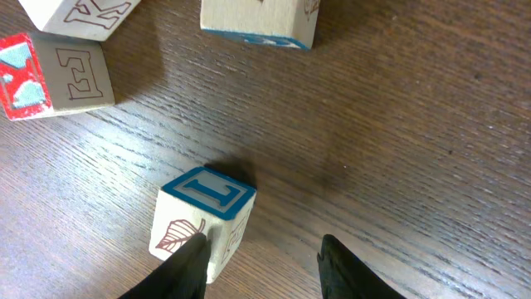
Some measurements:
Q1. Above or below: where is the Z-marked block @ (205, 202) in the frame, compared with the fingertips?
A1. above

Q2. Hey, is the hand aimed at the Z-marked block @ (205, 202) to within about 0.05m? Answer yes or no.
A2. yes

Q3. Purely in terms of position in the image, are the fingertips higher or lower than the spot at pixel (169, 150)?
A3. lower

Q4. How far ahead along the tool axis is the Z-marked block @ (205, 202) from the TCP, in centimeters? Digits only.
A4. 1.0

